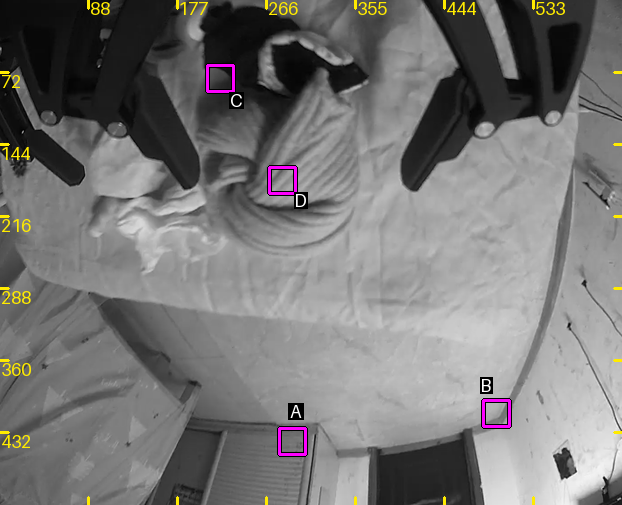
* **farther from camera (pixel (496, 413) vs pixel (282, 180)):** pixel (496, 413)
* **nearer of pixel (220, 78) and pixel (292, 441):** pixel (220, 78)
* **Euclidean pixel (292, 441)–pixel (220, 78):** 2.06 m
